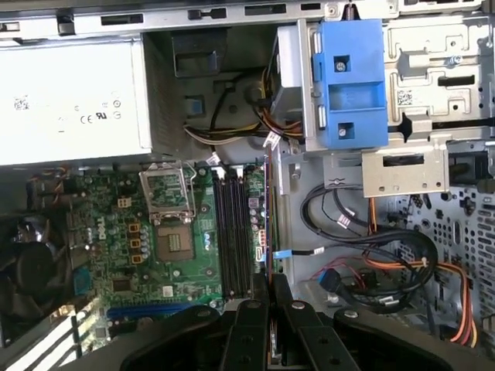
Measure the blue drive bracket seen at 349,80 for me, longest side.

81 millimetres

is the blue drive bracket seen at 349,80 thinner than 30 millimetres across
True or false?

false

